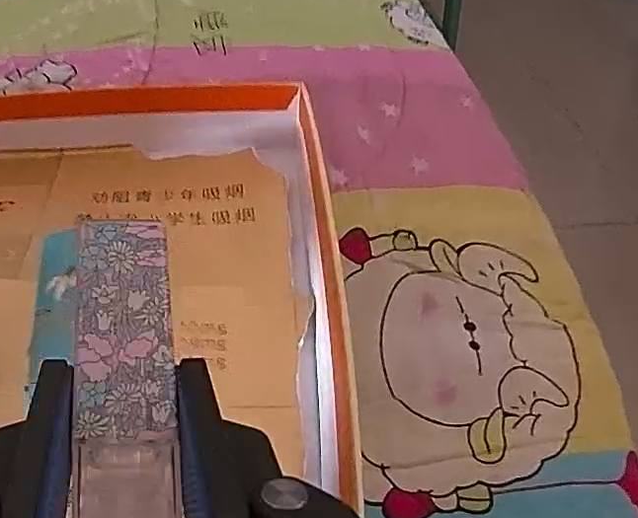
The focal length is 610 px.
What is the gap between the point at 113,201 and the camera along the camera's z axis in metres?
0.242

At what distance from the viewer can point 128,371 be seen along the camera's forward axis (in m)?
0.110

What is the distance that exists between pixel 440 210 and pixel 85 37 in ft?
0.816

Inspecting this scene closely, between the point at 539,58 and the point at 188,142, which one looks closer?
the point at 188,142

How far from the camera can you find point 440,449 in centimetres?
18.5

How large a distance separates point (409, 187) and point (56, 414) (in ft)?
0.673

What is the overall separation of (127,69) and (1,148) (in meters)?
0.096

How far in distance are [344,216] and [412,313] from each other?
5.4 centimetres

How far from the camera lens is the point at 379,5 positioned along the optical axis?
404mm

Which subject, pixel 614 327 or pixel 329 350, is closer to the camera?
pixel 329 350

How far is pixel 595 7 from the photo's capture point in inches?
70.74

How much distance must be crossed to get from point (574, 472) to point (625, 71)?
1633 mm

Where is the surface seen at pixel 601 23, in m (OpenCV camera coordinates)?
(0.966, -0.705, 1.702)

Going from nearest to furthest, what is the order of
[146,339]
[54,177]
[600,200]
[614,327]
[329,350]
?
1. [146,339]
2. [329,350]
3. [54,177]
4. [614,327]
5. [600,200]

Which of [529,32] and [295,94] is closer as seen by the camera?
[295,94]

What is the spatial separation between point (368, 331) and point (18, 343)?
0.401ft

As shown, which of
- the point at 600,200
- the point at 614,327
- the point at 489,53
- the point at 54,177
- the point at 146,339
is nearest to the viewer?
the point at 146,339

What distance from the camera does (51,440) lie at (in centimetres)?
8.2

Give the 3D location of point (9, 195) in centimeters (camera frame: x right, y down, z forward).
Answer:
(-13.5, -2.7, 23.9)

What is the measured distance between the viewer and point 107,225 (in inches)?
4.97

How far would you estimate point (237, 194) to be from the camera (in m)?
0.248

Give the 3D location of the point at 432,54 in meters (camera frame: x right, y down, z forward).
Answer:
(0.075, -0.122, 0.357)

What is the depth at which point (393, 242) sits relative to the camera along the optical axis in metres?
0.244
